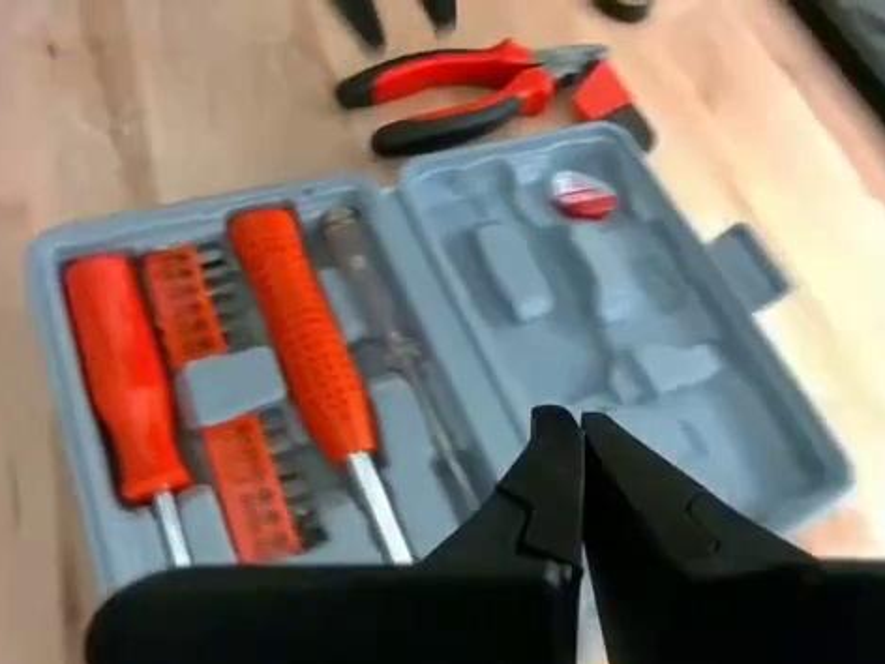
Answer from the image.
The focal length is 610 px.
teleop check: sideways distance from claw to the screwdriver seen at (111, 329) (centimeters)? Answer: Left: 14.9 centimeters.
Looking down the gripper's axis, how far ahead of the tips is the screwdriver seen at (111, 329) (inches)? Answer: ~3.6 inches.
